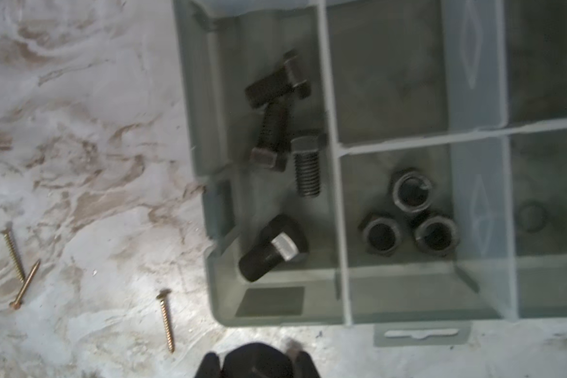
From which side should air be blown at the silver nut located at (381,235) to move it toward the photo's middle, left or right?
right
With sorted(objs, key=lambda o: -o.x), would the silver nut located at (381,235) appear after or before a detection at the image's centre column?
before
